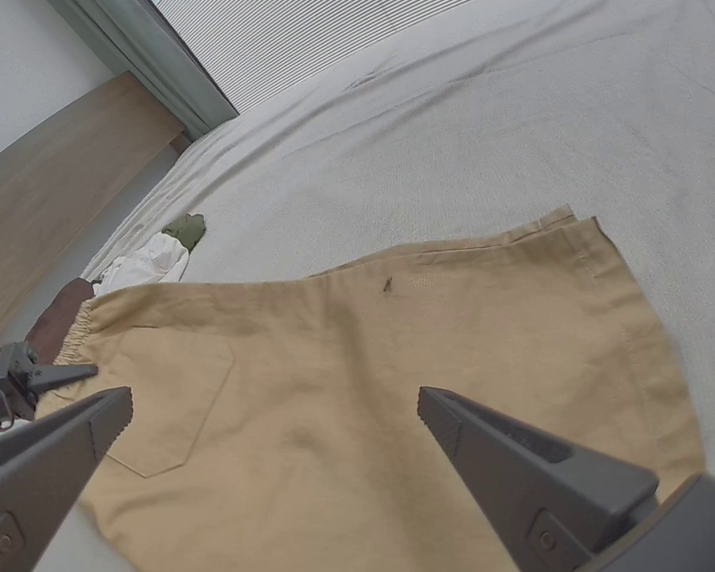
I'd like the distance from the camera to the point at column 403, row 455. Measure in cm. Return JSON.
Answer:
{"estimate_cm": 14.6}
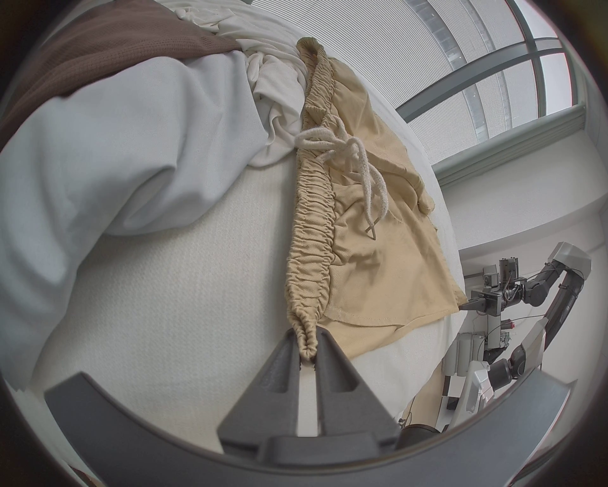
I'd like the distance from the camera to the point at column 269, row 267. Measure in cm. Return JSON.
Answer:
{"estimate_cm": 10.3}
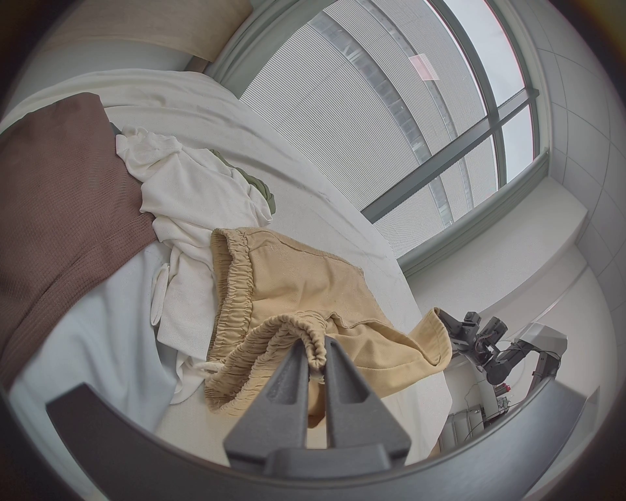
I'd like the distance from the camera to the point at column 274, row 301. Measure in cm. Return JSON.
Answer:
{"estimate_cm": 16.4}
